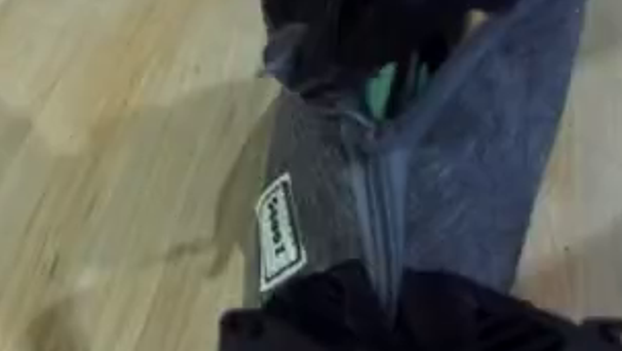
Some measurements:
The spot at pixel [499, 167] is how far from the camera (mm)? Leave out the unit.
216

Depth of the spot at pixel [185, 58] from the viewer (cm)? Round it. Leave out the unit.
35

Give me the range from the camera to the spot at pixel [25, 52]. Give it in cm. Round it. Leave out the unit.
34

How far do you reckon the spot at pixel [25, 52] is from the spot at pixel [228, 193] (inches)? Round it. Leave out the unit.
5

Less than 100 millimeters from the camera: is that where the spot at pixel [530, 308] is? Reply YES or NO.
NO

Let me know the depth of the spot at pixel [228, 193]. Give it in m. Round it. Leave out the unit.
0.30

